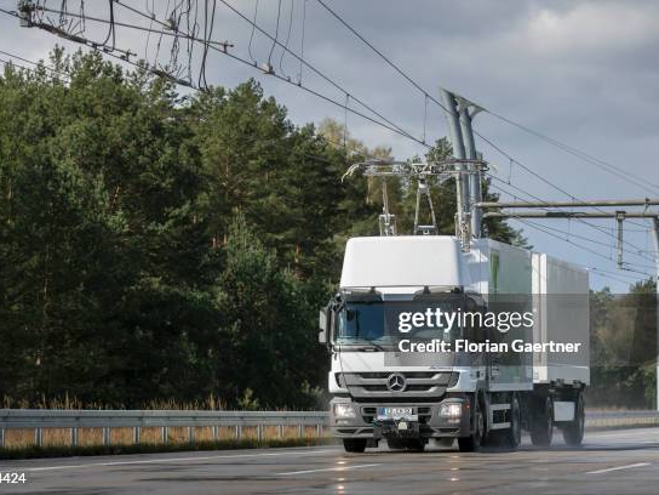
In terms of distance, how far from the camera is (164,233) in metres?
70.1

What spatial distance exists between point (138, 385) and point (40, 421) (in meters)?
37.9

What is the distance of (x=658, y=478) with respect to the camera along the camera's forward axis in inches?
764

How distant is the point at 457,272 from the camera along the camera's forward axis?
89.9 ft

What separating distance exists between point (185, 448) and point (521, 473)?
12539 millimetres

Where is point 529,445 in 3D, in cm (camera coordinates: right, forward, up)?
(452, 3529, -446)

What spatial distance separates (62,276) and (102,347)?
3384 millimetres

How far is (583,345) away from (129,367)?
3168cm

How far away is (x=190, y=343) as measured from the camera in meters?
66.8

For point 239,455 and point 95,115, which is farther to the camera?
point 95,115

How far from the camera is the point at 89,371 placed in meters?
60.2

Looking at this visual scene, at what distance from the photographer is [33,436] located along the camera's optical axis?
1092 inches

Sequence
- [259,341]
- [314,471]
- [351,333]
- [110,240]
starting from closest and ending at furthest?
1. [314,471]
2. [351,333]
3. [110,240]
4. [259,341]

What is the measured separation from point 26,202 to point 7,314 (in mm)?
4822

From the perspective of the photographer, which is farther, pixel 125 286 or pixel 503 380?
pixel 125 286

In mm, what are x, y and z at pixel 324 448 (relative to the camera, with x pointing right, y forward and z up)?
(-115, 33094, -4240)

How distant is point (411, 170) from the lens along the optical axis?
34.0 metres

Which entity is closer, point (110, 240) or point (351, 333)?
point (351, 333)

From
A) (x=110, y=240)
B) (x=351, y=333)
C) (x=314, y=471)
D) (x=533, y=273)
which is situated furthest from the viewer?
(x=110, y=240)

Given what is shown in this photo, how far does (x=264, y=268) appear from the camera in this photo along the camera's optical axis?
76.9 m

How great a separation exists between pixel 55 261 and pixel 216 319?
11856mm

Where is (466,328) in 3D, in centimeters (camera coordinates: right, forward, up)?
(239, 2727, -140)

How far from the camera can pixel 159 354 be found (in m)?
65.3
